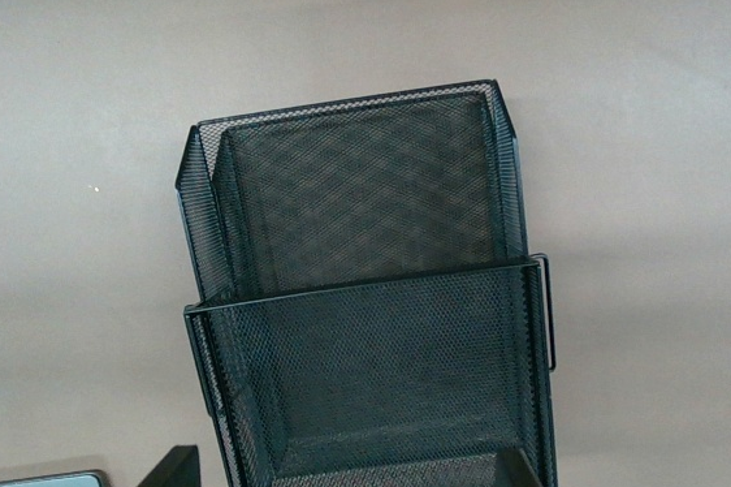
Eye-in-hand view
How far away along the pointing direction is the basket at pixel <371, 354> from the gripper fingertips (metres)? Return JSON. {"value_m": 0.34}
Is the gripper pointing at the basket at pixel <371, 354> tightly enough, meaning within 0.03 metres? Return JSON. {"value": false}
